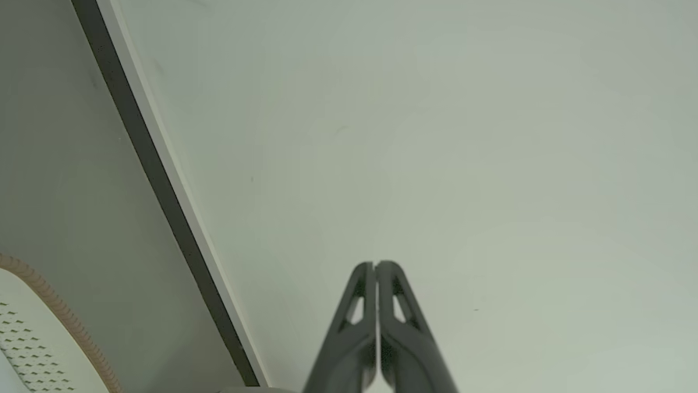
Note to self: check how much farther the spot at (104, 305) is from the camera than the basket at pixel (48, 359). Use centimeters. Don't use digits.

twenty centimetres

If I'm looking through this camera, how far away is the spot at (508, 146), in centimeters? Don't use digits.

sixty-two centimetres

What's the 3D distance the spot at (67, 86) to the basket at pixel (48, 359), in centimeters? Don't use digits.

forty centimetres

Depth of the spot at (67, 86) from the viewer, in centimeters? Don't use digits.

fifty-nine centimetres

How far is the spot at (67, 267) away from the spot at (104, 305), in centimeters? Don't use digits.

nine centimetres

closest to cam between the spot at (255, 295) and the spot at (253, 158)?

the spot at (253, 158)

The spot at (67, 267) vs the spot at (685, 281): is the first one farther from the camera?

no

